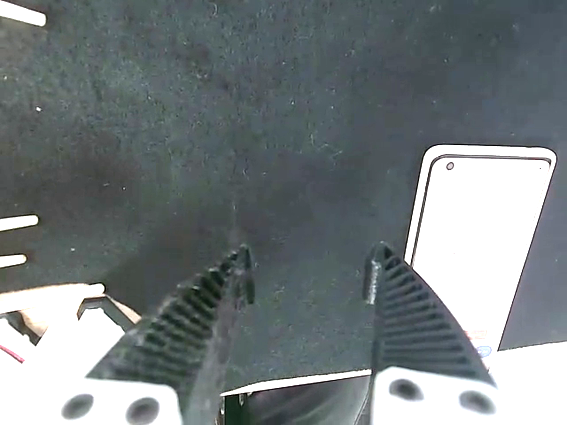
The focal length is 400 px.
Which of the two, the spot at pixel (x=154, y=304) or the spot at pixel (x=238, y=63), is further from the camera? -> The spot at pixel (x=154, y=304)
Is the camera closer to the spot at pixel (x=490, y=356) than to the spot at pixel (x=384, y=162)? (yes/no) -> No
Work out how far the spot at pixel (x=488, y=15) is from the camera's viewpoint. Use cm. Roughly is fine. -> 21 centimeters
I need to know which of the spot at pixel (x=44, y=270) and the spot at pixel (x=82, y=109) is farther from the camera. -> The spot at pixel (x=44, y=270)
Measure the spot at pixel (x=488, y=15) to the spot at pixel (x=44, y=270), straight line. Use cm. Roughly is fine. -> 28 centimeters
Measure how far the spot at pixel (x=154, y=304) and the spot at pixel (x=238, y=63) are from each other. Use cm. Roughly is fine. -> 15 centimeters
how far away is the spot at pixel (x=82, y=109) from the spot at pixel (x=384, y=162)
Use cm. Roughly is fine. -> 16 centimeters
